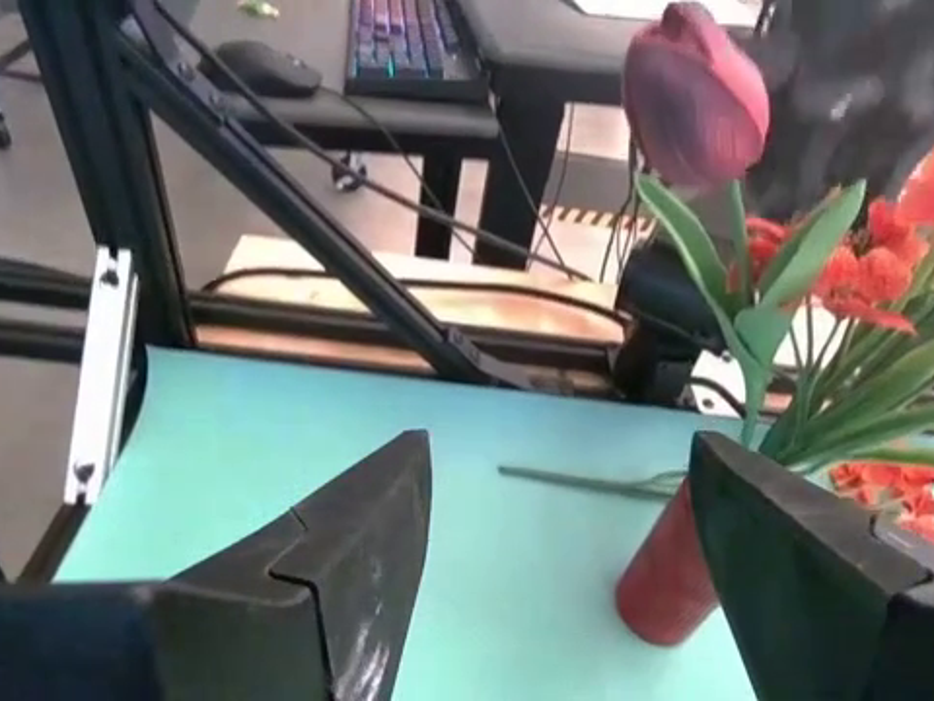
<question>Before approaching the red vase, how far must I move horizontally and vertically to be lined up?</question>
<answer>Move the gripper 7.7 cm to the right and 18.8 cm down.</answer>
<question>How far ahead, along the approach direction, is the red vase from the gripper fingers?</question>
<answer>The red vase: 17.9 cm.</answer>
